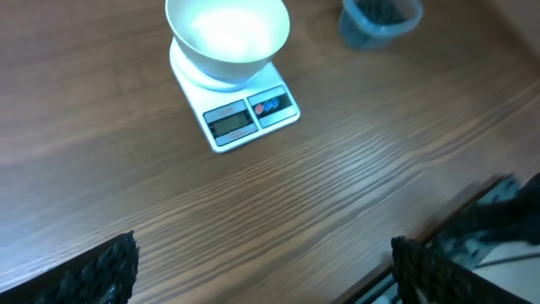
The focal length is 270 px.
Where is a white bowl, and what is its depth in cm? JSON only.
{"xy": [231, 32], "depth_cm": 43.2}
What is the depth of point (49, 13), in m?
0.411
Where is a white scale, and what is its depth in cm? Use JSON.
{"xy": [242, 109], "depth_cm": 41.1}
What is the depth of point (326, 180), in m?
0.429
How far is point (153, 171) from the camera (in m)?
0.369
